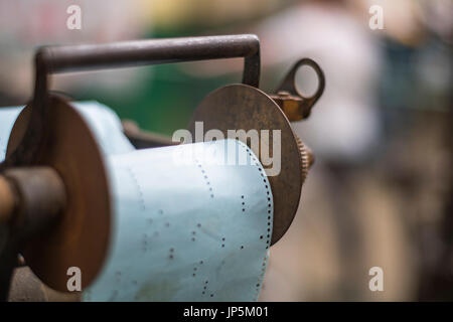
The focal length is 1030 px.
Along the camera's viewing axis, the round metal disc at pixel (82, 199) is 0.472 meters out.
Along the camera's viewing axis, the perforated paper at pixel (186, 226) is 0.502 meters out.
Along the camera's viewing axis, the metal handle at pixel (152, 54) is 0.517 meters out.
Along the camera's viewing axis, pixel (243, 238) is 0.531 meters out.
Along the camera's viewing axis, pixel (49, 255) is 0.494 meters out.
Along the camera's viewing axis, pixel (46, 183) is 0.476 meters out.
